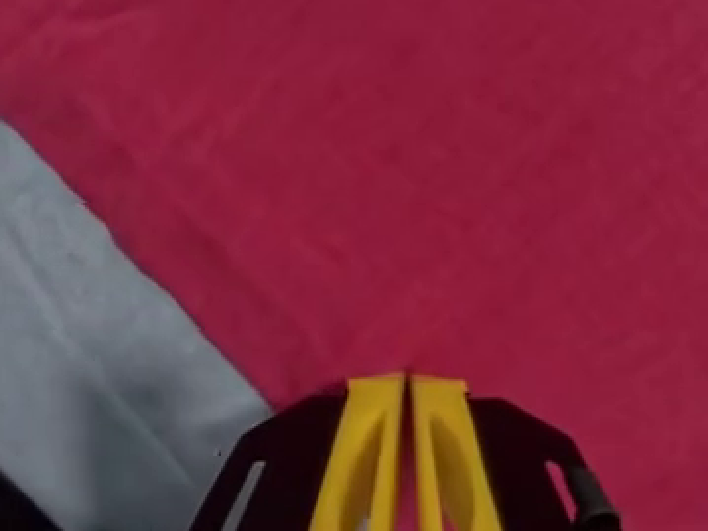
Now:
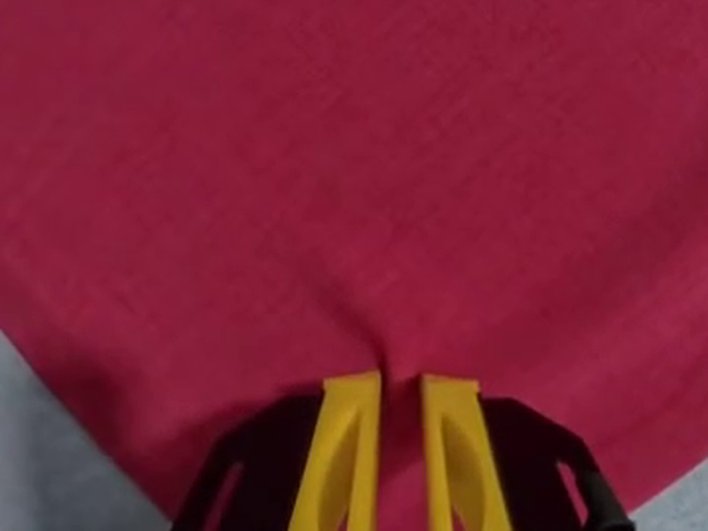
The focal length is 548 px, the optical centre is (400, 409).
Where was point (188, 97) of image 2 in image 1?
[428, 33]
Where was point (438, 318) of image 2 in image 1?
[697, 278]
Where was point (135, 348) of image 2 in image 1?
[350, 311]
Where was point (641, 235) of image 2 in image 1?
out of view
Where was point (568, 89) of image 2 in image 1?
out of view
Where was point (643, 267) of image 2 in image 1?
out of view
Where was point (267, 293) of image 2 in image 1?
[517, 248]
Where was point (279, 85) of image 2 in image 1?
[535, 26]
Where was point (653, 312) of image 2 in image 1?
out of view
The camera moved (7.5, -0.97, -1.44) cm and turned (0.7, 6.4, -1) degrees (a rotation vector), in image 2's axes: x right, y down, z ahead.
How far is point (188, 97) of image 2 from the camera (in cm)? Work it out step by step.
Same point in image 1: (428, 33)
Lens distortion: too large to triangulate
Estimated depth ≈ 18.2 cm
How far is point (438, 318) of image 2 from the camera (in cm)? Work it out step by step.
Same point in image 1: (697, 278)
Lens distortion: too large to triangulate
Estimated depth ≈ 20.9 cm
